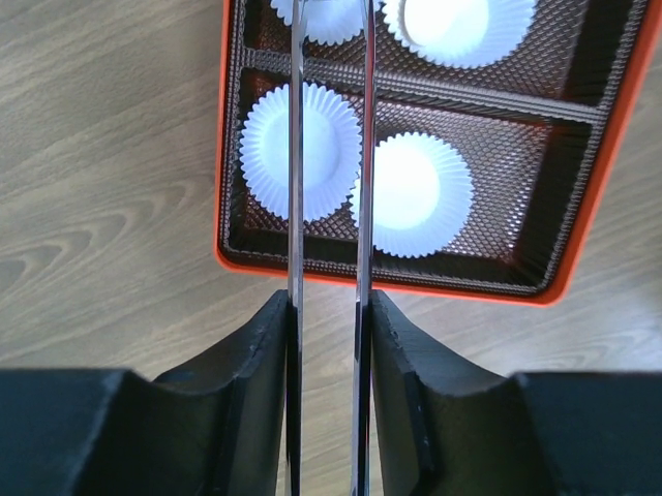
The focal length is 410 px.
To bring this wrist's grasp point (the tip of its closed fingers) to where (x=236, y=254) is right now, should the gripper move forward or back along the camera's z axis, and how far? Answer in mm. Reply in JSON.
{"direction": "forward", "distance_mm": 73}

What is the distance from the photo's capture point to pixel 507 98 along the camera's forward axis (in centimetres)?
20.5

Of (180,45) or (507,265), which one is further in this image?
(507,265)

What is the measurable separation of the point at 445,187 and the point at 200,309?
184 millimetres

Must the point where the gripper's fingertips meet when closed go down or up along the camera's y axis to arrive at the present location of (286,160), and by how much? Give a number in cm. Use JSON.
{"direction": "up", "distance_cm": 6.7}

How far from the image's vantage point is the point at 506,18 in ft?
0.677

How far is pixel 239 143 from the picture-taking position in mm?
214

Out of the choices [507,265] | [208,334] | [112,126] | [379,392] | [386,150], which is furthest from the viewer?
[208,334]

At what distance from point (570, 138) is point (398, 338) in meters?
0.195

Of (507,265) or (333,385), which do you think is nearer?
(507,265)

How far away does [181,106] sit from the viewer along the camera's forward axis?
9.58 inches

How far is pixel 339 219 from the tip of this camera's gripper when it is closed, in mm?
103

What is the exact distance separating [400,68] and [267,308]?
0.160m

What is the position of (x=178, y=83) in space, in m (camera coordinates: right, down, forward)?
(-0.093, -0.100, 0.239)

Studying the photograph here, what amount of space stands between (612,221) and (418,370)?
0.896 ft

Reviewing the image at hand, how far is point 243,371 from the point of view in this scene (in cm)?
7.8

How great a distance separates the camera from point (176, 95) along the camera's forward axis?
0.791 feet

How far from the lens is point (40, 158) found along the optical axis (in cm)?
24.9

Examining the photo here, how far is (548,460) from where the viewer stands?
3.3 cm

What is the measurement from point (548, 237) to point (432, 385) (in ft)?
0.690

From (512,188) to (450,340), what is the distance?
11.9 centimetres

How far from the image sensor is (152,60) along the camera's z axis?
9.24 inches

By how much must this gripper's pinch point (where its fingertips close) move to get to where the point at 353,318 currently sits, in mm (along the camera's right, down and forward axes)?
(15, 31, 143)

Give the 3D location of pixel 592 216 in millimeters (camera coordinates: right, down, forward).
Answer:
(140, -19, 218)

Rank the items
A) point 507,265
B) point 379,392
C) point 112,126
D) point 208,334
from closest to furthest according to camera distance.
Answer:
1. point 379,392
2. point 112,126
3. point 507,265
4. point 208,334

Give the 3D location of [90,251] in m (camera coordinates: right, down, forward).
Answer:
(-0.163, 0.000, 0.268)

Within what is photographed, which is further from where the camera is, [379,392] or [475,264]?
[475,264]
